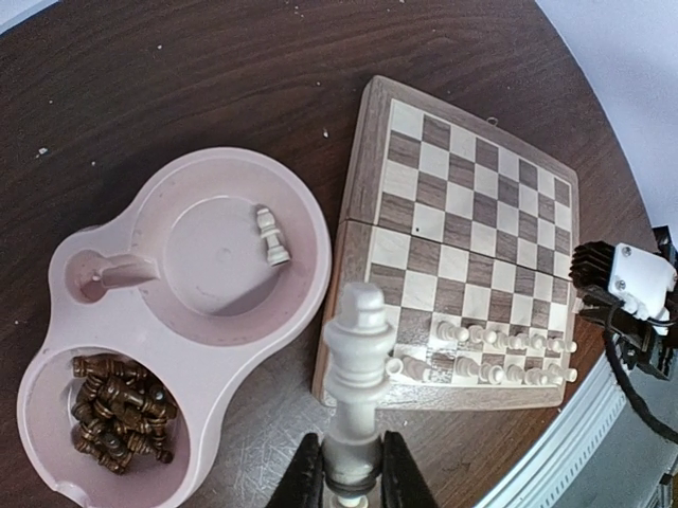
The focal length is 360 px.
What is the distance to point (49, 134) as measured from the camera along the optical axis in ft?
0.708

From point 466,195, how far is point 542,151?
0.596 feet

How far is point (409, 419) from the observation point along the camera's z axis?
30.1 cm

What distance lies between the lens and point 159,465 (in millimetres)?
217

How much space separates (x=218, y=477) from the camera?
0.241 meters

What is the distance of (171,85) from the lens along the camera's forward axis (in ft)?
0.838

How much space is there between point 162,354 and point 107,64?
0.852 feet

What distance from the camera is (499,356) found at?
1.021 ft

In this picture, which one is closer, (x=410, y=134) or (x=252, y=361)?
(x=252, y=361)

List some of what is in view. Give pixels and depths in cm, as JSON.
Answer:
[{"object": "dark wooden table", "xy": [212, 74], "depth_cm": 26.8}, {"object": "standing cream-white chessmen", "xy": [452, 331], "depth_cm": 29.3}, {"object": "tall cream-white chessman", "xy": [358, 355], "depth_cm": 7.9}, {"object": "chessboard", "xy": [466, 212], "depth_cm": 31.0}, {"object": "pink double-bowl dish", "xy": [228, 161], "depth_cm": 22.2}]

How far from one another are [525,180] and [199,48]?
0.352m

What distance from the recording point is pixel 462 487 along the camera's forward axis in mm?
315

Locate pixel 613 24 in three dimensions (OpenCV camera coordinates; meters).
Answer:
(0.466, -0.421, 0.408)

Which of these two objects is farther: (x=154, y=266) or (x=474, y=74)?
(x=474, y=74)

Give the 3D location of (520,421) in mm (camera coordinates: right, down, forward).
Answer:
(195, 179, 347)

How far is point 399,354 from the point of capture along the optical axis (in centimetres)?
27.6

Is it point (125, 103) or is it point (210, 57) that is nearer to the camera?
point (125, 103)

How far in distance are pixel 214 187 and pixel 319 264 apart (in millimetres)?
96
